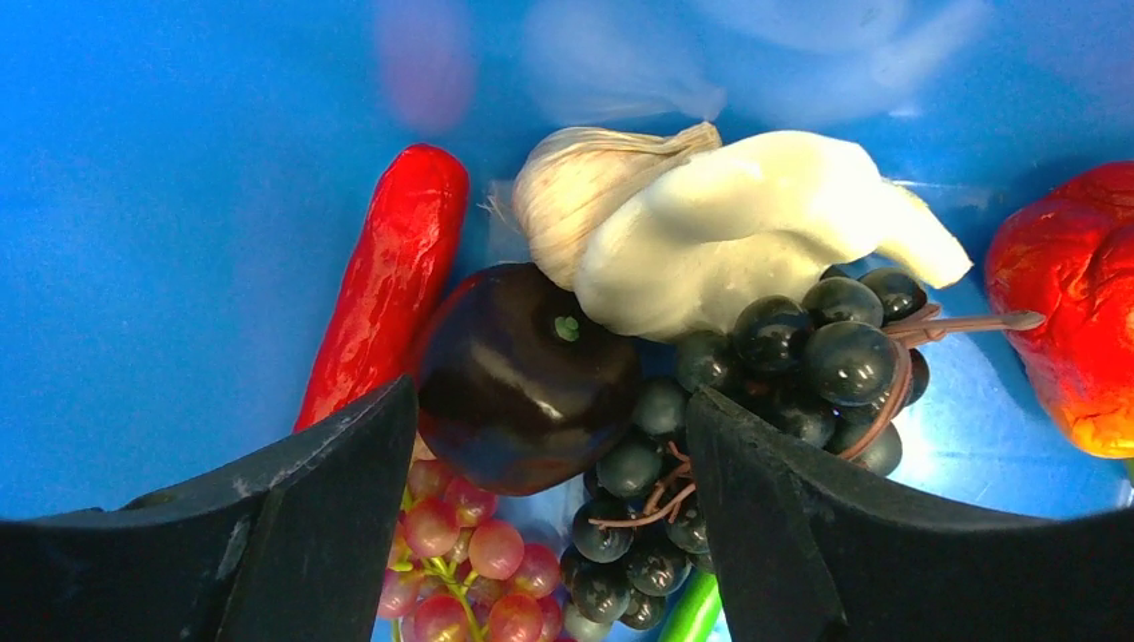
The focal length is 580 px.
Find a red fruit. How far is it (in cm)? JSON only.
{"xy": [1070, 321], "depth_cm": 13.2}
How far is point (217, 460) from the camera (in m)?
0.22
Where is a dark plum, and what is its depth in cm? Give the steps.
Position in the image: (524, 377)
Endpoints: (431, 320), (605, 453)
Span in the image = √((605 - 431)² + (453 - 320)²) = 219 px
Physical span ≈ 5.8 cm
Distance = focal length · physical span / span in the image = 580 · 5.8 / 219 = 15.4 cm
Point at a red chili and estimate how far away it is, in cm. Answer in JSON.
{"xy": [388, 281], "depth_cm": 16.9}
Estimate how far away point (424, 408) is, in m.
0.15
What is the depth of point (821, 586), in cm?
7.4
